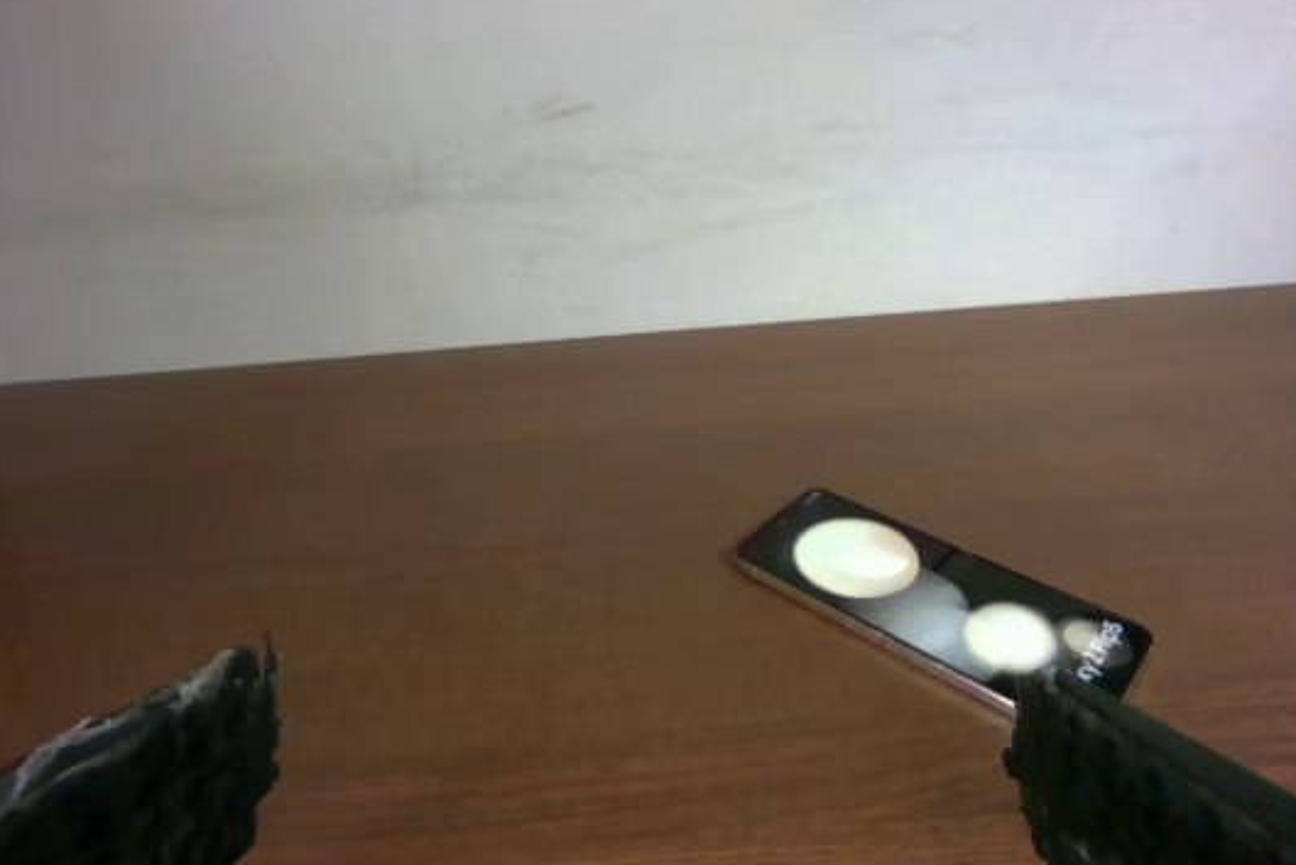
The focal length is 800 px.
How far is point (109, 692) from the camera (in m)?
0.34
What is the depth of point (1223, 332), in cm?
55.7
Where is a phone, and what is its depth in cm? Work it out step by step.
Location: (929, 599)
Opposite edges: (756, 533), (1126, 690)
Apparent span = sqrt((1126 - 756)^2 + (690 - 533)^2) = 402 px
True span: about 16.6 cm
Distance = focal length * true span / apparent span = 800 * 16.6 / 402 = 33.0 cm
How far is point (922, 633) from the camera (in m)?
0.33
